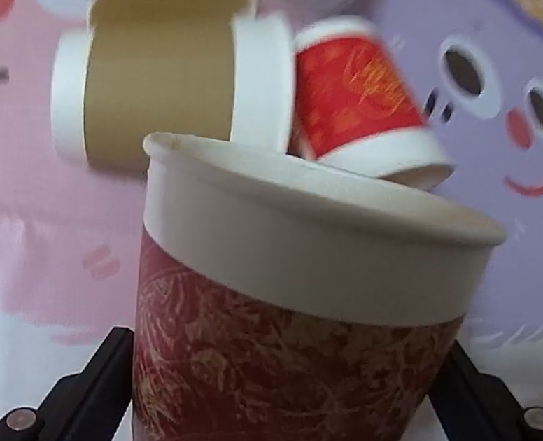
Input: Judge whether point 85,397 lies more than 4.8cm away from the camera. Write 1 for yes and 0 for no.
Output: 1
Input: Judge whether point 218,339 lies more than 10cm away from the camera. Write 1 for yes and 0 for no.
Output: 0
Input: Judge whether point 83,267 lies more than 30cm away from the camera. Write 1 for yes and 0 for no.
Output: 0
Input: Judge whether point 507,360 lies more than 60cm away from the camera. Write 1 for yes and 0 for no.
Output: 0
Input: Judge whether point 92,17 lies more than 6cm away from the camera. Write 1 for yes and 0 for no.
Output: 1
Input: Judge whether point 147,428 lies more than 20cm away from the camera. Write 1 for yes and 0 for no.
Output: 0
